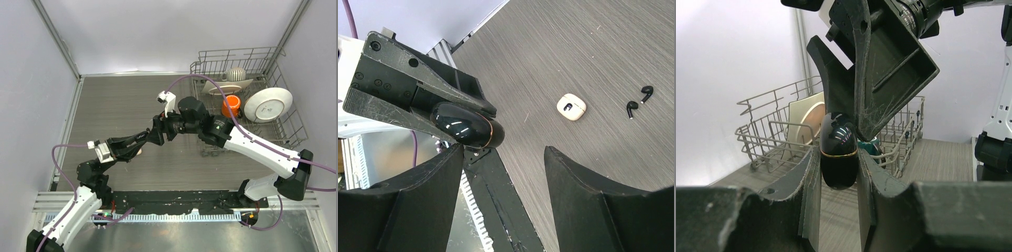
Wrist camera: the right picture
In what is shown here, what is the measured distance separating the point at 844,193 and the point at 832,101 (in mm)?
392

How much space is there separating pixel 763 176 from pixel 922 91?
25.31 inches

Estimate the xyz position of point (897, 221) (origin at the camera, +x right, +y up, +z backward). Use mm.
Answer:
(12, -22, -47)

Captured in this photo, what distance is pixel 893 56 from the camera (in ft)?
0.517

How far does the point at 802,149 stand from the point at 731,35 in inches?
17.57

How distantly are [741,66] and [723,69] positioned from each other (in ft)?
0.220

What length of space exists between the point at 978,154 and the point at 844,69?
41.1 cm

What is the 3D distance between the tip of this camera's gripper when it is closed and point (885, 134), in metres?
0.710

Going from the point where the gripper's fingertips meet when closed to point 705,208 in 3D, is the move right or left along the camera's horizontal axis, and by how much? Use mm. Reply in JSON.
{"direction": "left", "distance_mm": 18}

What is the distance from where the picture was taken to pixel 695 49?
59.5 centimetres

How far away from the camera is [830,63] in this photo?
0.707ft

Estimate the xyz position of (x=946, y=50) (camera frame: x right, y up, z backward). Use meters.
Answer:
(0.350, 0.264, -0.704)

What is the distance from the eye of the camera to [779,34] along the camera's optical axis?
847 millimetres

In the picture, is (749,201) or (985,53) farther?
(985,53)

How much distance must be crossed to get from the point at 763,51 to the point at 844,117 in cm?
77.8

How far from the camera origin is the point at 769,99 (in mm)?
825

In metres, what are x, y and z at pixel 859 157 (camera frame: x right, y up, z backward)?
(0.009, -0.018, -0.123)

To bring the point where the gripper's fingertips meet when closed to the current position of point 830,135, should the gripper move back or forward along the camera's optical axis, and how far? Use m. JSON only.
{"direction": "back", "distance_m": 0.030}

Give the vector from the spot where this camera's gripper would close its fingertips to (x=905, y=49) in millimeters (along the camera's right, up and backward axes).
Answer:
(50, 78, -8)

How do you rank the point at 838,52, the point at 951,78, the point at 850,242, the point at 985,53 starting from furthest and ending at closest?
the point at 838,52, the point at 951,78, the point at 985,53, the point at 850,242

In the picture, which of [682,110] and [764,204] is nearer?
[764,204]

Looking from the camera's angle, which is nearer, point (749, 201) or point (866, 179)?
point (749, 201)

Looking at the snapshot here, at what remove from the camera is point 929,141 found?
2.550 feet

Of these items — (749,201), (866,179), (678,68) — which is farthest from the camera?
(678,68)

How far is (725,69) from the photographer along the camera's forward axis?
67.2 centimetres

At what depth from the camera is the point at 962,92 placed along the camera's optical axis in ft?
2.371

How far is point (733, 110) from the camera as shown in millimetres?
715
